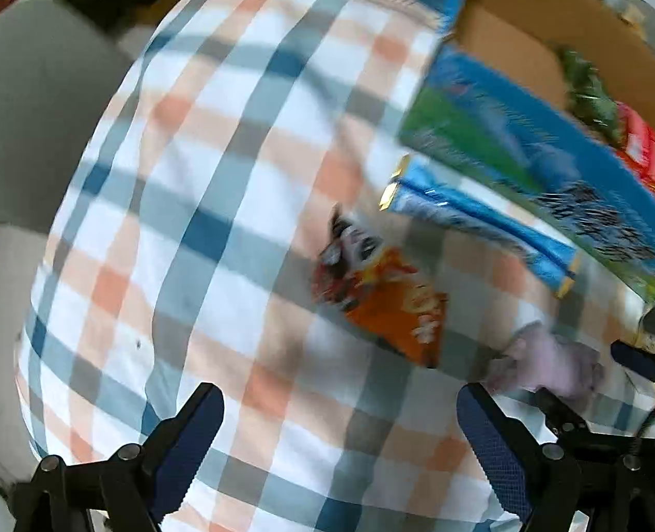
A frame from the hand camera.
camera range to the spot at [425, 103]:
0.16 metres
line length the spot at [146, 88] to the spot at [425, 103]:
0.23 metres
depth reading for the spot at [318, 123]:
0.21 metres
